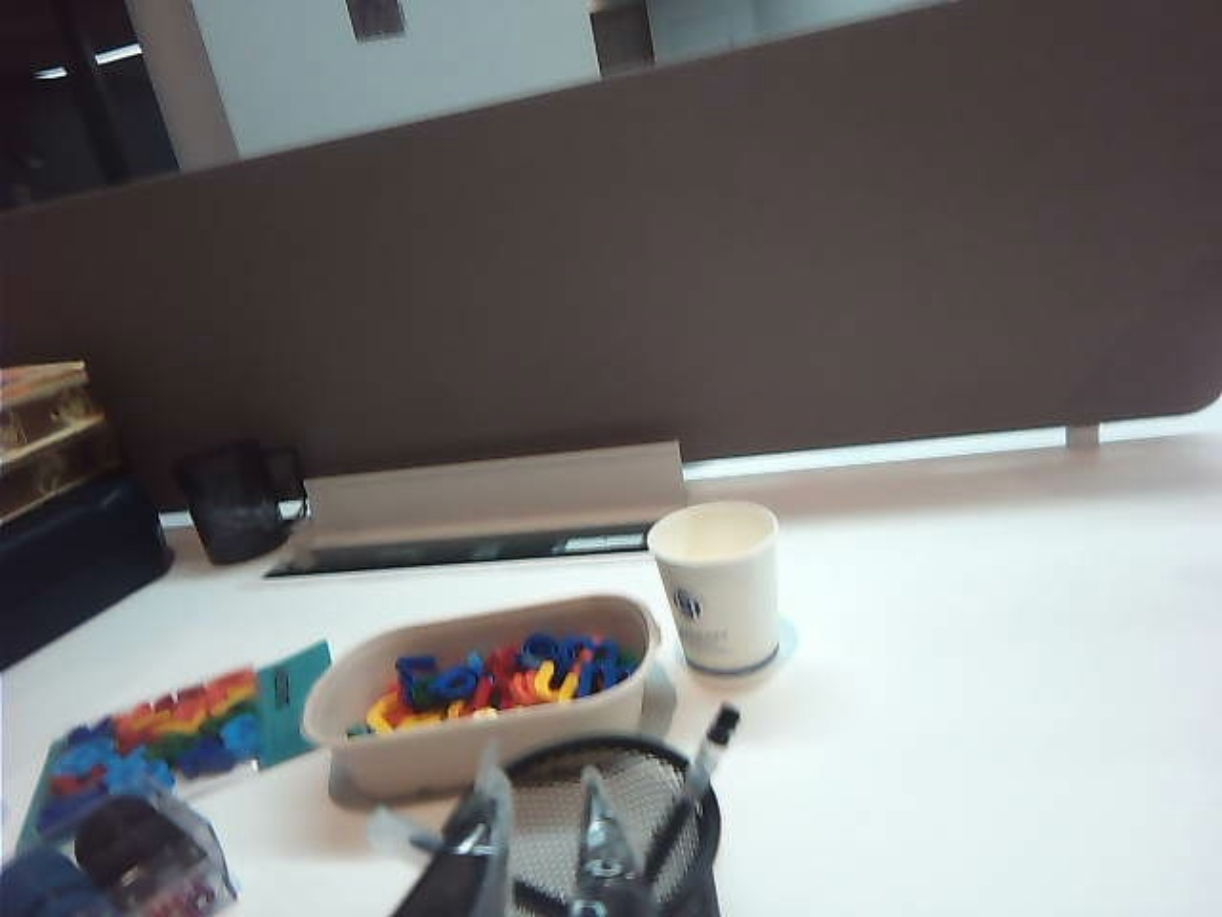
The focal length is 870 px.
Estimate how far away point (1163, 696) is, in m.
0.415
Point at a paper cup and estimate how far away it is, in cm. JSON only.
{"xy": [711, 564], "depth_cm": 44.7}
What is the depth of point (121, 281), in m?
0.821
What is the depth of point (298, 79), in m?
2.090
